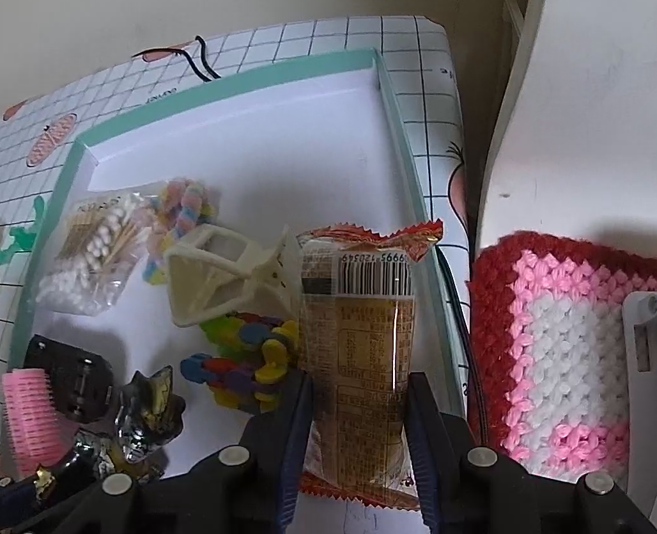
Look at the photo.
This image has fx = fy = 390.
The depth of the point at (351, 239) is 5 in.
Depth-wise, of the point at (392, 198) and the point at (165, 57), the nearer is the point at (392, 198).
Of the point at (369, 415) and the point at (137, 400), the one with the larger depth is the point at (137, 400).
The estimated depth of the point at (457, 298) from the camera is 7 in.
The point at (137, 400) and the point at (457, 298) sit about 6 in from each other.
